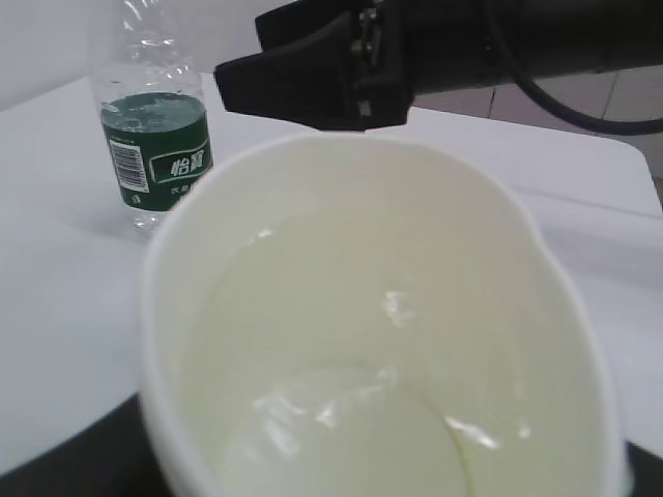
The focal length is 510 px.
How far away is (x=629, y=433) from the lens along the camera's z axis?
219mm

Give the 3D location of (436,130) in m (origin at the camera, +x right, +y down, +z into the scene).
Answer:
(0.097, -0.093, 0.470)

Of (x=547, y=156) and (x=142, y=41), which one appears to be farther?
(x=547, y=156)

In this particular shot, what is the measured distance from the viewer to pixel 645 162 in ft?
1.425

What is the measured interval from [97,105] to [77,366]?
0.135 metres

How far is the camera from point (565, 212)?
0.363 meters

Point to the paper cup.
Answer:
(383, 311)

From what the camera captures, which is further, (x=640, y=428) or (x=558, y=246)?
(x=558, y=246)

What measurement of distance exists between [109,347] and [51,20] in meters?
0.422

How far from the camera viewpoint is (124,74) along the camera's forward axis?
263 mm

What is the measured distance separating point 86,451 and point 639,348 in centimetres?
27.1

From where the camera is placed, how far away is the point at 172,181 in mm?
289

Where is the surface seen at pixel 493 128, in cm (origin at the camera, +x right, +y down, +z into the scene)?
(15.2, -9.7, 48.1)

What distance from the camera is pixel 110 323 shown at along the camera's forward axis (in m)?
0.262

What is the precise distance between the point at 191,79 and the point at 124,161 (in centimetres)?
5.8

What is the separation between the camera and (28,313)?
0.270m

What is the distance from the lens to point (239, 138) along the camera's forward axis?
0.443m

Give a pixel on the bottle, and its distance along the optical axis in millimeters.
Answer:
[156,146], 276 millimeters

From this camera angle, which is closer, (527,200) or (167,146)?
(167,146)
